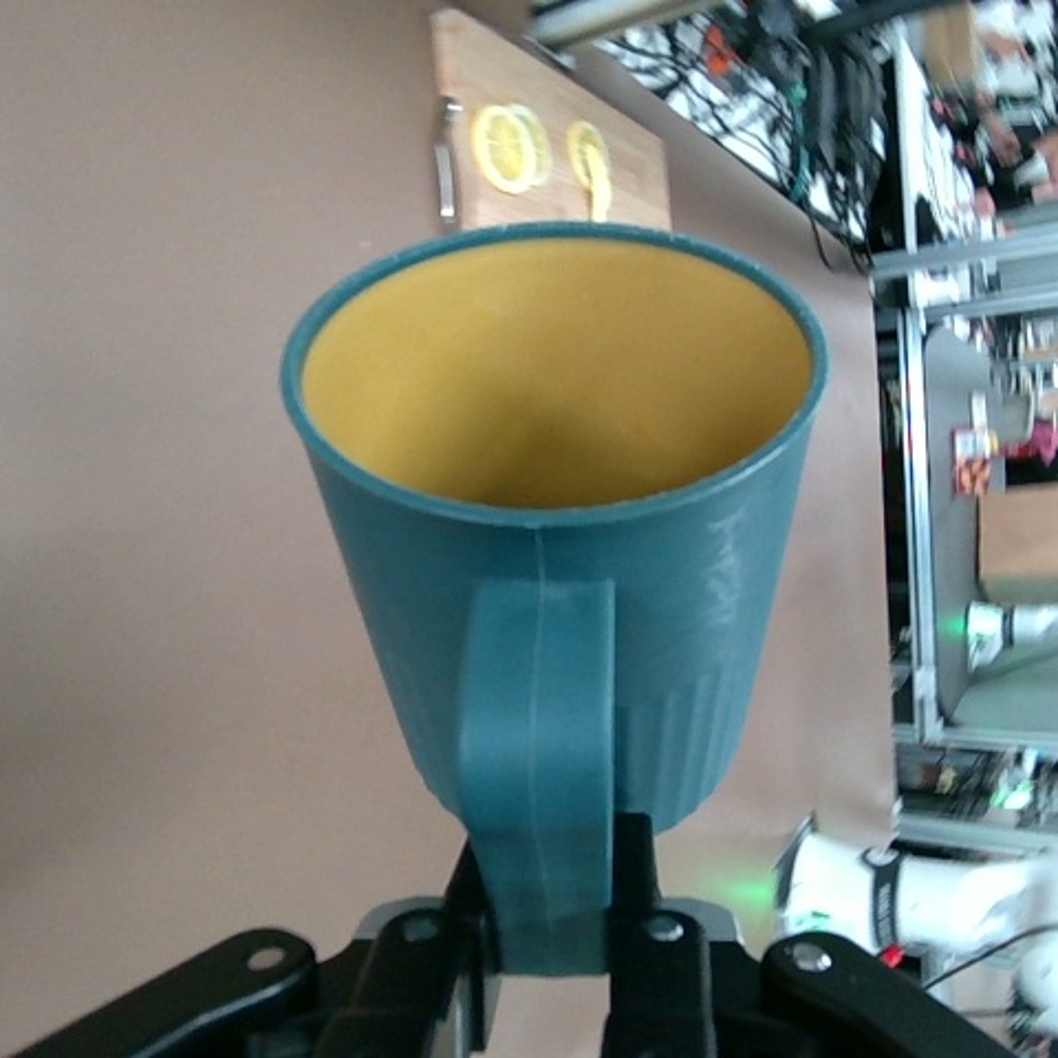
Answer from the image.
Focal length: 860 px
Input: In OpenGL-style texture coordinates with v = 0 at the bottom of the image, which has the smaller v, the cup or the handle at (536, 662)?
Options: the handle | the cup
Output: the handle
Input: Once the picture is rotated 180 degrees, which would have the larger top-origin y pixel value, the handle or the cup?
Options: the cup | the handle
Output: the cup
